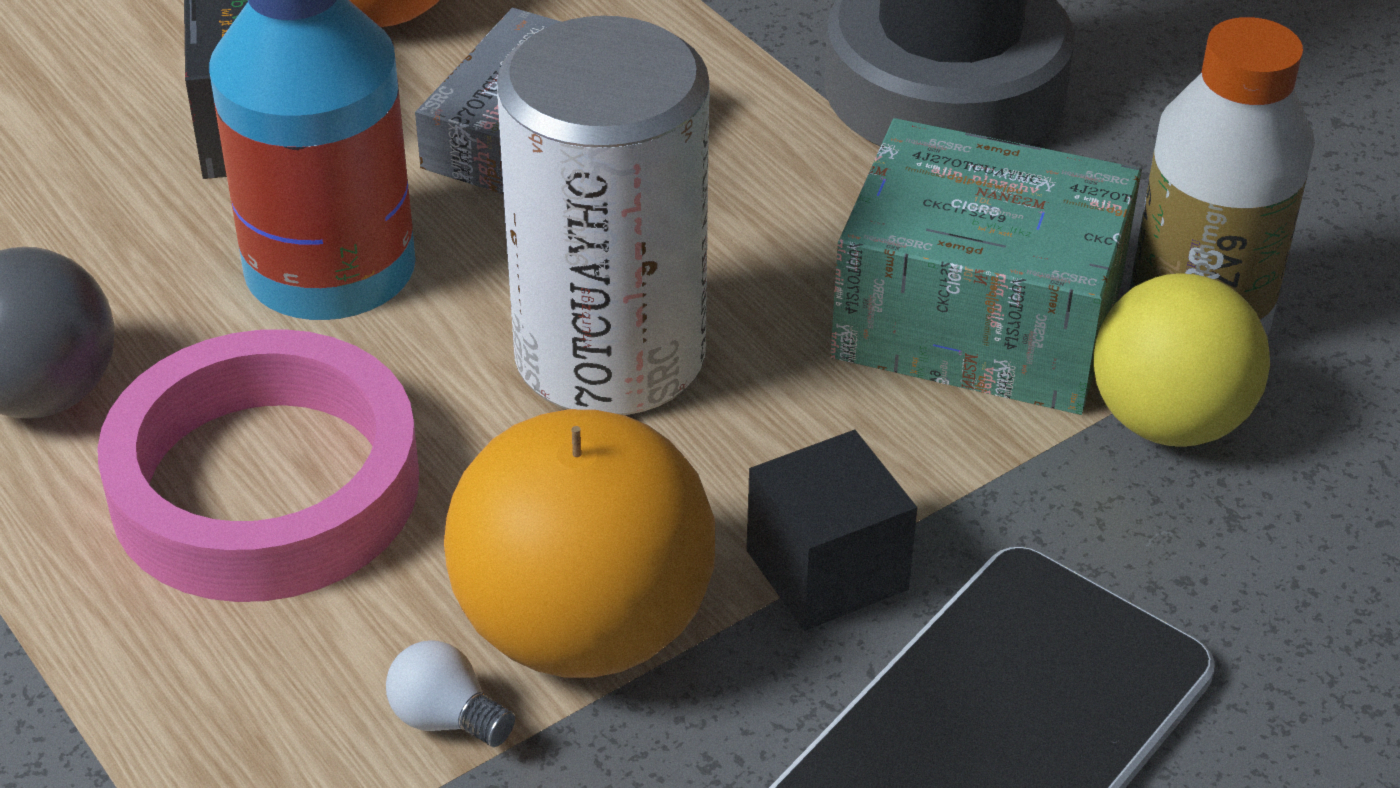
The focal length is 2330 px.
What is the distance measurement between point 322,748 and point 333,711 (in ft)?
0.04

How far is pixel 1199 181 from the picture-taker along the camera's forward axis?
758 millimetres

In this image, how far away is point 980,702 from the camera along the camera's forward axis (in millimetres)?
688

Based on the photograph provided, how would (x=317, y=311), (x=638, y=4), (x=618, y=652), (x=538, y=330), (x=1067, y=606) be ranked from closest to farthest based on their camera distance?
(x=618, y=652)
(x=1067, y=606)
(x=538, y=330)
(x=317, y=311)
(x=638, y=4)

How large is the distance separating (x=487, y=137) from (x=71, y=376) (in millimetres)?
182

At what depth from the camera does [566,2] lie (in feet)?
3.15

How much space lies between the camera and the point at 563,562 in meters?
0.65

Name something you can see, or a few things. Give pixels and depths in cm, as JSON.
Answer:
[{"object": "bottle", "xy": [1230, 167], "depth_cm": 75.1}, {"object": "can", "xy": [606, 211], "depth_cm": 71.8}]

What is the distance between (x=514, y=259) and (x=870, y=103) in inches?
7.32

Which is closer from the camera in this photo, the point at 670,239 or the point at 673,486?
the point at 673,486

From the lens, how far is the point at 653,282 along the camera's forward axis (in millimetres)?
743

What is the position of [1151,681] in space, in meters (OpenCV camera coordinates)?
(0.135, 0.086, 0.694)

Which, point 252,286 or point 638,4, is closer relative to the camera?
point 252,286

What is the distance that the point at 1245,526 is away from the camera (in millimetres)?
751

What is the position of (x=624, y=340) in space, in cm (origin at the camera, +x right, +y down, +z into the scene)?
(-2.5, -1.7, 75.6)

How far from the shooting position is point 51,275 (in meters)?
0.75

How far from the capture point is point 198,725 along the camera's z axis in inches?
27.13

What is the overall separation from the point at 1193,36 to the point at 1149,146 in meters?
0.08
